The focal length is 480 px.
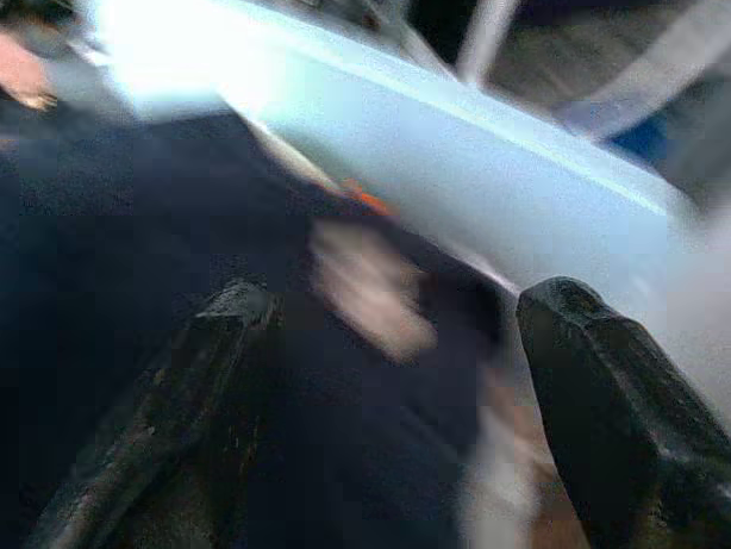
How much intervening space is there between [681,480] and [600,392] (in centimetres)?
1.4

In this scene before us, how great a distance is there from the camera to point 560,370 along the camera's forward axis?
81mm

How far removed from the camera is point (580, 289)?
0.294ft

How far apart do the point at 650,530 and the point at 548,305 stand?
0.122 feet

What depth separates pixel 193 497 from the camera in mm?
60

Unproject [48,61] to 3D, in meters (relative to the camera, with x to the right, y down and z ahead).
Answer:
(-0.651, -0.437, 0.974)

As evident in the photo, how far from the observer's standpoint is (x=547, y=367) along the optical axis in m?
0.087

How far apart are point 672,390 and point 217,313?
6.7 centimetres

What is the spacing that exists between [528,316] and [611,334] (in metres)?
0.026

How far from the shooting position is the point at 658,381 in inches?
2.49

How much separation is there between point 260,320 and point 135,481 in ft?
0.106

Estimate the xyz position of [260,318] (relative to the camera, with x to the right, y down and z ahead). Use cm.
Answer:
(-1.8, 0.7, 8.2)

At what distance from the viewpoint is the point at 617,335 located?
71mm

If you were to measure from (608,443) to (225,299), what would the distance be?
6.4 cm

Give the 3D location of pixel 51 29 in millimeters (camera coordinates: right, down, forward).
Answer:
(-651, -509, 985)

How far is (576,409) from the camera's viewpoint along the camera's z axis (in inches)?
2.93

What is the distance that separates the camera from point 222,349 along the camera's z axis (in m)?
0.070

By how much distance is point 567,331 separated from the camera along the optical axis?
0.077 metres
